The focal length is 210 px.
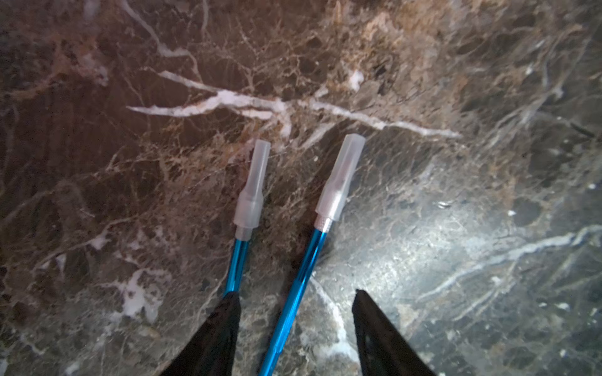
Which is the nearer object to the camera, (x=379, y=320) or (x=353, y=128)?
(x=379, y=320)

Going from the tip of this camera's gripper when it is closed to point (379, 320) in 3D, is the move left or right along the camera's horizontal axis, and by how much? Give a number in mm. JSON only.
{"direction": "right", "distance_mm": 29}

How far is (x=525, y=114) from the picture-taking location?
0.113 metres

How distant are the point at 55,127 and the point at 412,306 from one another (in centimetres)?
21.4

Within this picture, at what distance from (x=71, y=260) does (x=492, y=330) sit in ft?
0.803

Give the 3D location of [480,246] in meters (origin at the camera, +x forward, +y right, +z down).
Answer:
(0.120, 0.106, 0.034)

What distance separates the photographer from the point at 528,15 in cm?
10.7

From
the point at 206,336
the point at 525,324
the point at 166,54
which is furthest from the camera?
the point at 525,324

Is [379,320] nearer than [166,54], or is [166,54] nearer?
[379,320]

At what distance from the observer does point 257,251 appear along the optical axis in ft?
0.384

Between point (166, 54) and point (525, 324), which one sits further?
point (525, 324)

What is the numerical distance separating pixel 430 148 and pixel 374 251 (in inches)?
2.38

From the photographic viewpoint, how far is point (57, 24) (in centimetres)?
10.2

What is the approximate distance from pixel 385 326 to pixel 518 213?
0.361 ft

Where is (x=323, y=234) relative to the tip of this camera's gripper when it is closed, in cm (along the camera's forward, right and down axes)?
(1.7, 1.5, -2.5)

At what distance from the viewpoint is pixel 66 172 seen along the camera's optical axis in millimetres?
110

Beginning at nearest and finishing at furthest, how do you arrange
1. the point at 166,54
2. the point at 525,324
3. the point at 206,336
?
the point at 206,336 → the point at 166,54 → the point at 525,324

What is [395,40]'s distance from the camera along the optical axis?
10.7 cm

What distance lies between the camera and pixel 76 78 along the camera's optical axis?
0.345 feet

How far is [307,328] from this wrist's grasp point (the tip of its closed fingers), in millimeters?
41

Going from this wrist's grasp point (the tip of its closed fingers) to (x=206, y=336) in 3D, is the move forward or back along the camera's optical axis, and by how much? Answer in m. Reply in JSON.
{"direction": "back", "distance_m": 0.026}

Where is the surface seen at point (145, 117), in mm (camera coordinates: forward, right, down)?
(108, -77, -31)

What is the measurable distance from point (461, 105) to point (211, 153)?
13.4cm

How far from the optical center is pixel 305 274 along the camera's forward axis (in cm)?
11.5

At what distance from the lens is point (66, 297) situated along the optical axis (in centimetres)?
11.8

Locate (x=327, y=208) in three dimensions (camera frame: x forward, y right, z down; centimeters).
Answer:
(10.9, 1.6, 1.2)

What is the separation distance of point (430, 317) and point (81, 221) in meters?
0.203
